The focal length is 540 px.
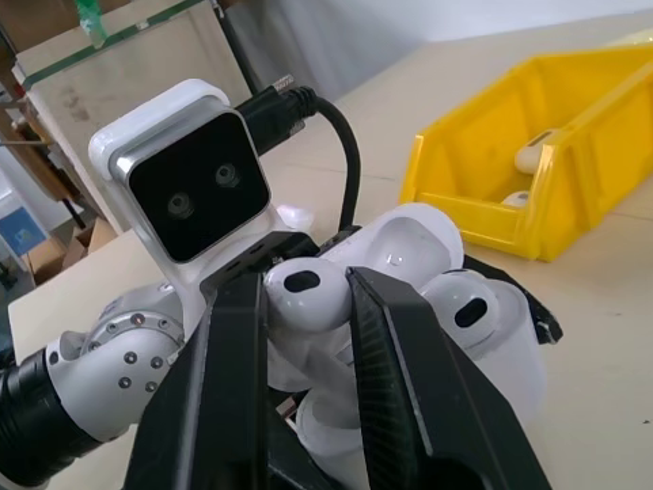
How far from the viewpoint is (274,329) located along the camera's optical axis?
100mm

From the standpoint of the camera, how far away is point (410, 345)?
0.235ft

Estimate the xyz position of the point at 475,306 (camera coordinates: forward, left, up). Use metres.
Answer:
(0.116, -0.031, -0.013)

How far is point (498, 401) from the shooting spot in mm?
67

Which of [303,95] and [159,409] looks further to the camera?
[303,95]

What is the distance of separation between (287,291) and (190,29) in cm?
108.0

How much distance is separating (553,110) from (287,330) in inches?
17.98

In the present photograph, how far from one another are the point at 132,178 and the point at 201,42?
101.6 centimetres

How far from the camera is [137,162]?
0.154 meters

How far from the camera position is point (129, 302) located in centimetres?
25.5

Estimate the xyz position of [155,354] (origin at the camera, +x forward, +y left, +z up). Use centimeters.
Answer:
(23.6, 7.7, -5.0)

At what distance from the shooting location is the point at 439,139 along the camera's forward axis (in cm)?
41.7

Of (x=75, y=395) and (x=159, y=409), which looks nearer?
(x=159, y=409)

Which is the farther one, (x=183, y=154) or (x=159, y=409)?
(x=183, y=154)

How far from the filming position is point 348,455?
0.349 feet

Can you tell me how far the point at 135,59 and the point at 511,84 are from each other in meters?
0.778

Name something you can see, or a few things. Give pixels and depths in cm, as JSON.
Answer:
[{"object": "earbuds", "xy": [303, 299], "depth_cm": 9.6}]

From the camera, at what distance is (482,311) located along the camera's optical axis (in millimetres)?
115
